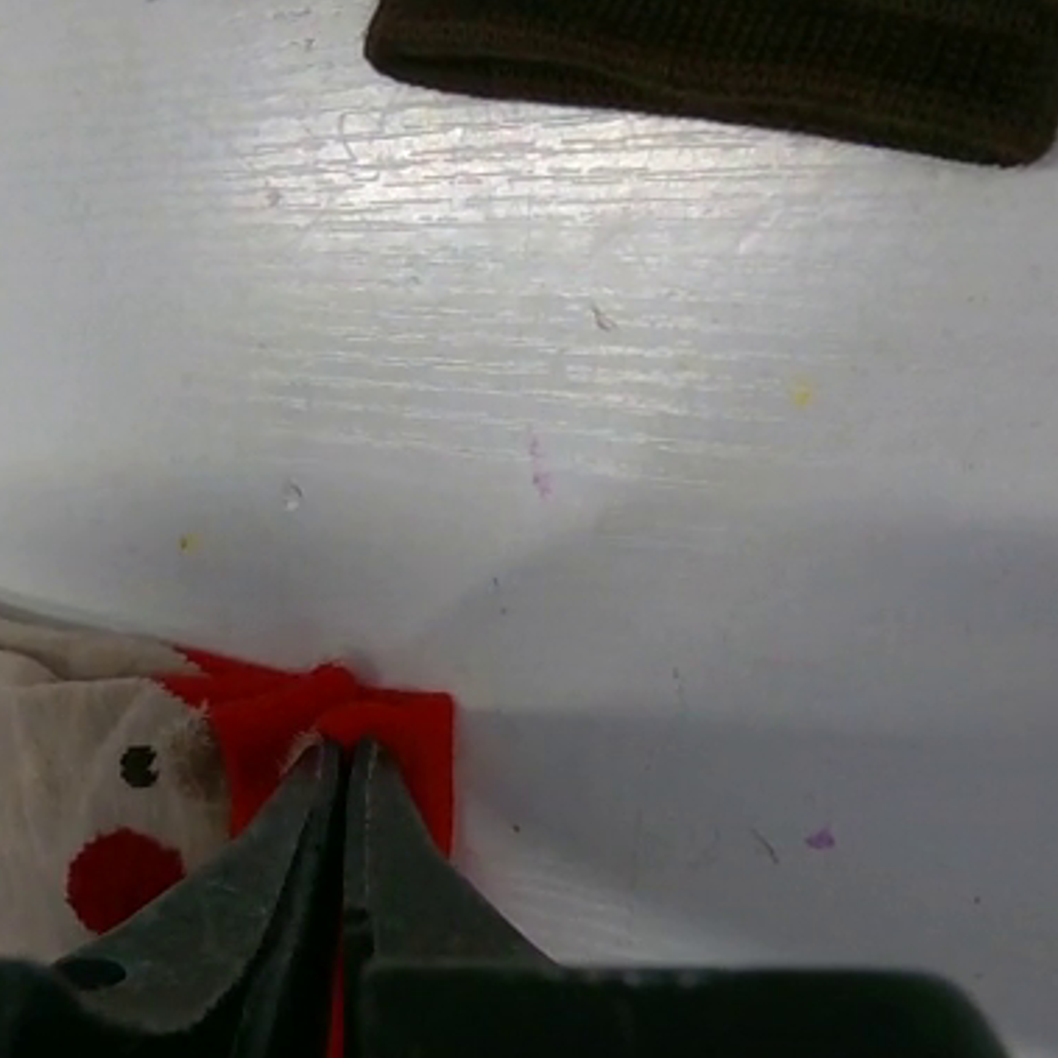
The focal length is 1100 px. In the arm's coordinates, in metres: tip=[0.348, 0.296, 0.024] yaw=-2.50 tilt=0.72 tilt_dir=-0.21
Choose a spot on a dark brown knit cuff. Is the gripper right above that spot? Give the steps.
Dark brown knit cuff: at (944, 65)
Where the gripper would land: (394, 741)
Offset right in the image ≈ 0.061 m
Offset up in the image ≈ 0.083 m
Image right, in the arm's axes = (cos(yaw), sin(yaw)) = (cos(-2.50), sin(-2.50)) = (-0.801, -0.598)
Image up, in the arm's axes = (-sin(yaw), cos(yaw)) = (0.598, -0.801)
Move = offset right × image right + offset up × image up = 0.061 × (-0.801, -0.598) + 0.083 × (0.598, -0.801) = (0.001, -0.103) m
Goal = tip + move = (0.348, 0.296) + (0.001, -0.103) = (0.349, 0.193) m
Distance to move = √(0.001² + (-0.103)²) = 0.103 m
Lined up (within 0.02 m)? 0.103 ≥ 0.02, so no
